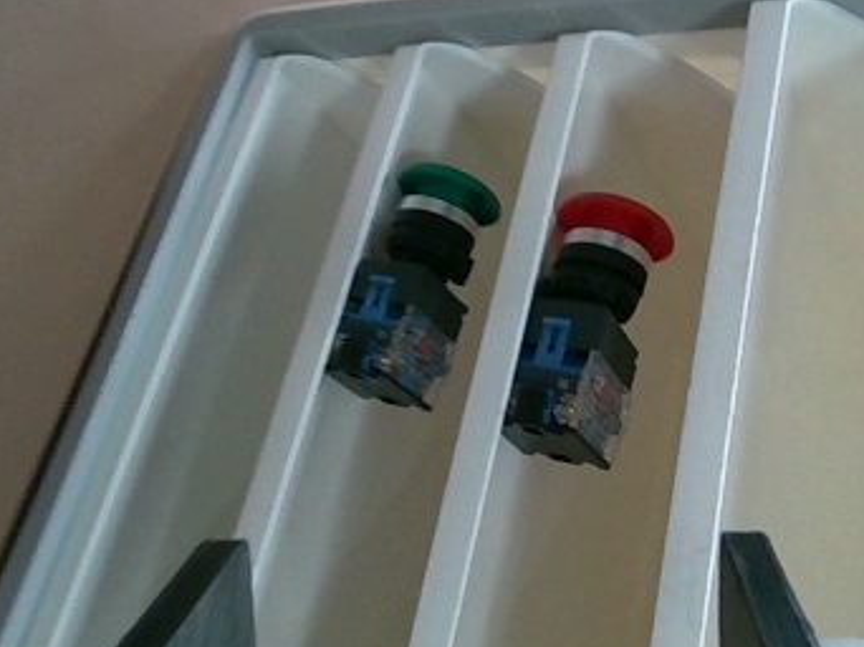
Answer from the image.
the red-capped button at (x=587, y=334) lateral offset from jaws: right 2.1 centimeters
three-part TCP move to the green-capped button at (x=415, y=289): left 3.3 centimeters / up 2.1 centimeters / forward 15.2 centimeters
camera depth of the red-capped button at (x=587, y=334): 28.2 centimeters
